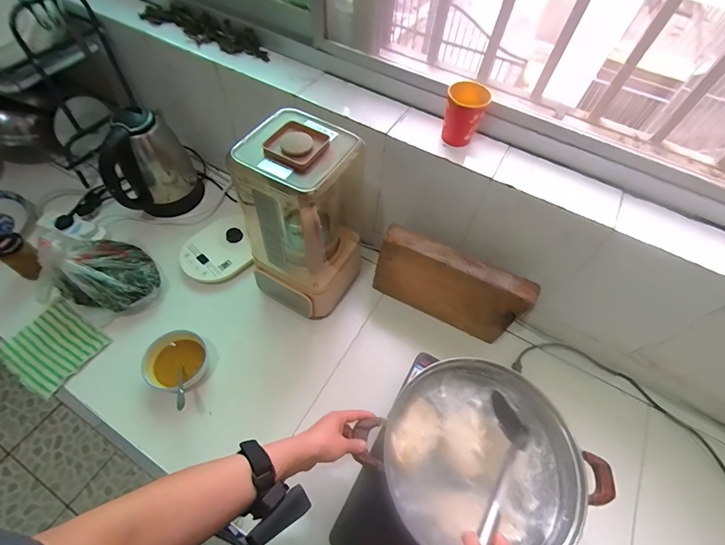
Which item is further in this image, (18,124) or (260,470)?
(18,124)

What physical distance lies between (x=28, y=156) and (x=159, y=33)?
0.46m

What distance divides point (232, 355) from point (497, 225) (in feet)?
2.00

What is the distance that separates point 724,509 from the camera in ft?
2.18

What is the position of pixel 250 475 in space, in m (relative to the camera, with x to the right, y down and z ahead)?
(-0.126, 0.228, 0.405)

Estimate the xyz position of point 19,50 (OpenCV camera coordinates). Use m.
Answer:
(-0.728, -0.470, 0.761)

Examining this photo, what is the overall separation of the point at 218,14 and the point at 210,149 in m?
0.41

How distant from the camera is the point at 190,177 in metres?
0.98

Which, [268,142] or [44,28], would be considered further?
[44,28]

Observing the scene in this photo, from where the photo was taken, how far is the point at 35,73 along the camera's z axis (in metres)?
0.74

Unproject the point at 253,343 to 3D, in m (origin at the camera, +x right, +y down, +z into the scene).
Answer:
(-0.242, 0.157, 0.797)

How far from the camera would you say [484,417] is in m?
0.60

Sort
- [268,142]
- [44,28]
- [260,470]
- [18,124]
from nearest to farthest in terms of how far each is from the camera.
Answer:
1. [260,470]
2. [268,142]
3. [44,28]
4. [18,124]

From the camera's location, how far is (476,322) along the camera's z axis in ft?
2.45

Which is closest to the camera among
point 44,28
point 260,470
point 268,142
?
point 260,470

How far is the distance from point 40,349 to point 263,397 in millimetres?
457

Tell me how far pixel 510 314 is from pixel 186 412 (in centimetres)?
66.2

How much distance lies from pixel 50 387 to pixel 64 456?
0.80m

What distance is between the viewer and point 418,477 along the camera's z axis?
55.6 cm

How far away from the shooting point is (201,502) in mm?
357

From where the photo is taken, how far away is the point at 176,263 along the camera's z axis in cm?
83.3

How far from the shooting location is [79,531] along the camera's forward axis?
0.941 ft

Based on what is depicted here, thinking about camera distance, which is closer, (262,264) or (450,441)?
(450,441)
